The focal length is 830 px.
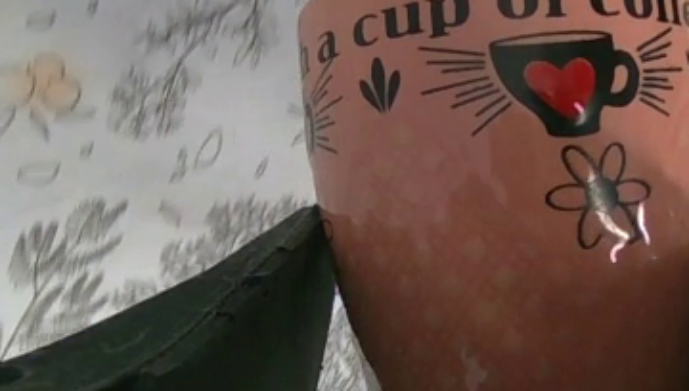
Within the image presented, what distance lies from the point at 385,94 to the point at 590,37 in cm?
3.0

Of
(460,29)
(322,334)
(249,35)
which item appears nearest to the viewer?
(460,29)

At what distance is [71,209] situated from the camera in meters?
0.223

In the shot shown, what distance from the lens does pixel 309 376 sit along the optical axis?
0.135 metres

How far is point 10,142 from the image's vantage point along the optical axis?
212mm

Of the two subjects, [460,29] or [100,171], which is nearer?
[460,29]

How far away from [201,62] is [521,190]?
0.388 ft

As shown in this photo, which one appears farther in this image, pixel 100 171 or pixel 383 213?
pixel 100 171

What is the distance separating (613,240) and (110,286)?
160mm

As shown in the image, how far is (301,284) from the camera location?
0.128 m

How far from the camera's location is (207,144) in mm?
219

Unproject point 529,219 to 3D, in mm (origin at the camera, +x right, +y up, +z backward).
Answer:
(25, -3, -109)

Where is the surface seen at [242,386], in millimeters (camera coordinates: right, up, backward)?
(-11, -23, -106)

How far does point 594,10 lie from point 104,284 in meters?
0.166

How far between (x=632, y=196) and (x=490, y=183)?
0.020 meters

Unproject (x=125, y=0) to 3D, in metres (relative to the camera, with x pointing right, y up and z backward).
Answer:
(-0.048, 0.044, -0.198)

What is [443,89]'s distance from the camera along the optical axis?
111 millimetres

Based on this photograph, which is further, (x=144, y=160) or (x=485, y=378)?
(x=144, y=160)

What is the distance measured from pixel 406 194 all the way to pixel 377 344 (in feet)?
0.082

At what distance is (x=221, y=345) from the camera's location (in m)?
0.099

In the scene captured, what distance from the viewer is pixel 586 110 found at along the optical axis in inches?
4.25

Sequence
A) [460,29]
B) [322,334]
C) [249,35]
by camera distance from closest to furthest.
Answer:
[460,29] < [322,334] < [249,35]

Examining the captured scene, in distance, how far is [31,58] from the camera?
7.96 inches
